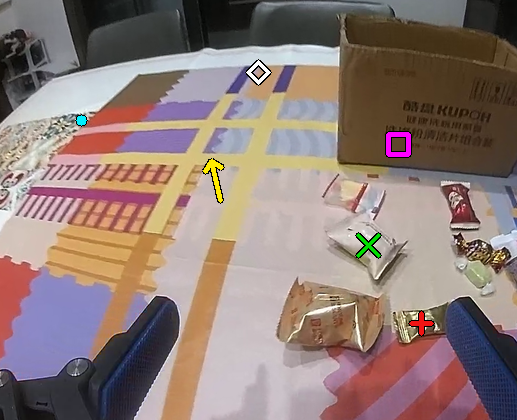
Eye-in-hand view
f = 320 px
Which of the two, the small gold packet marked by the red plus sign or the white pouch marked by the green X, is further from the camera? white pouch
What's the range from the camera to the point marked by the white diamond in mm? 605
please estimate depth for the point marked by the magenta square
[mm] 332
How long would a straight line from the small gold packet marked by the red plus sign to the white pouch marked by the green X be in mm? 80
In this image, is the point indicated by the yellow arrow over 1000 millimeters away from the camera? No.
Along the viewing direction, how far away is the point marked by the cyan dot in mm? 591
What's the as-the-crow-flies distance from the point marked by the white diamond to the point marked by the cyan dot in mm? 382
